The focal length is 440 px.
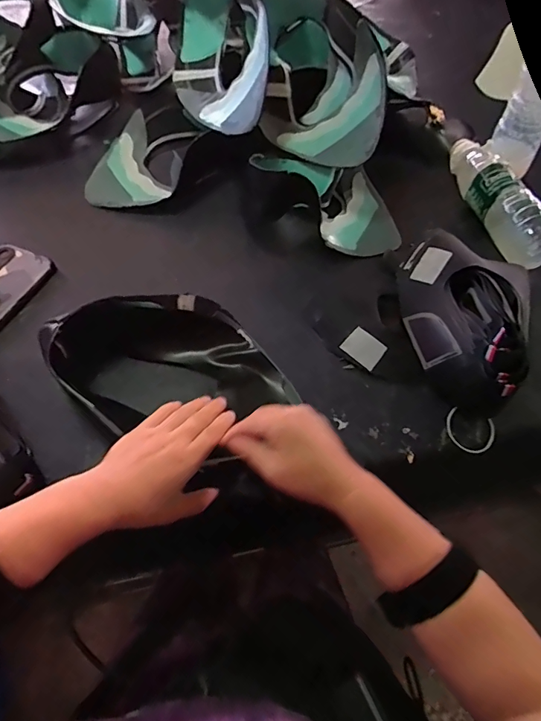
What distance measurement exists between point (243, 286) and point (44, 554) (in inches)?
13.48

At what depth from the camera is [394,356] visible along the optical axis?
46.7 cm

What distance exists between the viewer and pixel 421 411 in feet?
1.426

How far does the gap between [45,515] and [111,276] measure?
32.6 cm

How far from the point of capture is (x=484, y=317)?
1.457 feet

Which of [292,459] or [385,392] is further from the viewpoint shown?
[385,392]

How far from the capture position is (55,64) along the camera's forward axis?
70.6cm

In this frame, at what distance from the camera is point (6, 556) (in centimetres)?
27.0

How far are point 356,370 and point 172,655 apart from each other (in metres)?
0.364

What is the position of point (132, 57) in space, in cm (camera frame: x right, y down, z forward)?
(-22.5, -49.7, 78.4)

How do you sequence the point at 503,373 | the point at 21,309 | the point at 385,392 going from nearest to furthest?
the point at 503,373
the point at 385,392
the point at 21,309

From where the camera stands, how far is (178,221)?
0.596m

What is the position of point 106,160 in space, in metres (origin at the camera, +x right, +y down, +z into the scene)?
(-0.223, -0.272, 0.642)

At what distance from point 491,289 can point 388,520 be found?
11.75 inches

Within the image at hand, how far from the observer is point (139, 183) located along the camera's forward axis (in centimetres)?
62.6

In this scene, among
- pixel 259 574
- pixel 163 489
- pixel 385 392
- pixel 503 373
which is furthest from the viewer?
pixel 259 574

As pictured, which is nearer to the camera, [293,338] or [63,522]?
[63,522]

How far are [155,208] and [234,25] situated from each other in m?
0.315

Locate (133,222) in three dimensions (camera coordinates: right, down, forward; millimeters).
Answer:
(-173, -173, 589)

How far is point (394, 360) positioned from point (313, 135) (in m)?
0.309

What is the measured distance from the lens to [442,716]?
0.795 metres

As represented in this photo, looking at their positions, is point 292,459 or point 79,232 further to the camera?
point 79,232

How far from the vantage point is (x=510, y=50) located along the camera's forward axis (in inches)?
29.92
